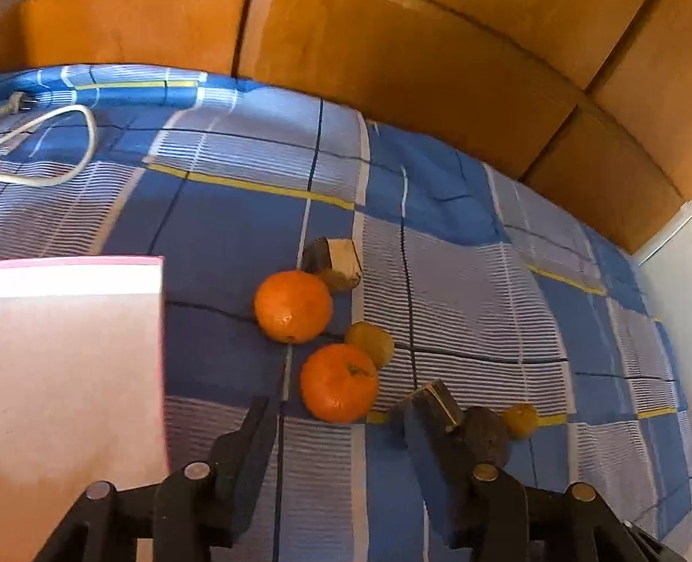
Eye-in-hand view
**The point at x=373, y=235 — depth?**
25.6 cm

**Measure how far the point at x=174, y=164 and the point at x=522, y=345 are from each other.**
30.2 cm

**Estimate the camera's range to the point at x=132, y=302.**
15.8 cm

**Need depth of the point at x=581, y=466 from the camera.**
18.7 cm

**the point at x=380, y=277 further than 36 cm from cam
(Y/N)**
N

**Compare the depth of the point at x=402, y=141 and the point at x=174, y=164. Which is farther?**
the point at x=402, y=141

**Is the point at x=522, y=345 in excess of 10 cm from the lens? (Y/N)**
Y

